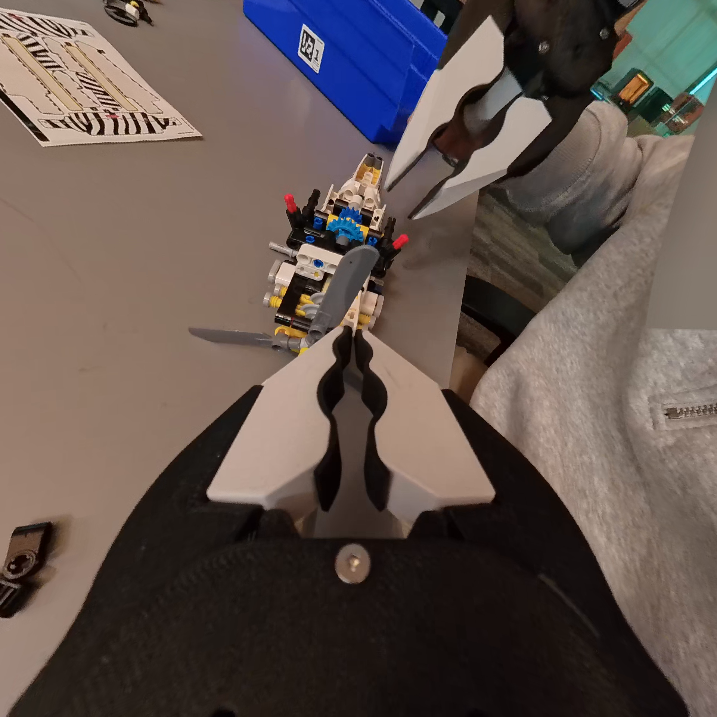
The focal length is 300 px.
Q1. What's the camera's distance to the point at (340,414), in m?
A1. Approximately 0.180 m.

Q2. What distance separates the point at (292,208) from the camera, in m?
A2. Looks like 0.153 m.

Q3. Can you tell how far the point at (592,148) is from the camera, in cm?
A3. 26.3 cm or so.

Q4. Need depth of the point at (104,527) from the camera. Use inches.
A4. Roughly 4.4 in.

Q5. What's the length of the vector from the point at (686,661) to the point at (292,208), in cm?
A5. I get 27.7 cm.

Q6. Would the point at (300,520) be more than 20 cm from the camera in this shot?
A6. no

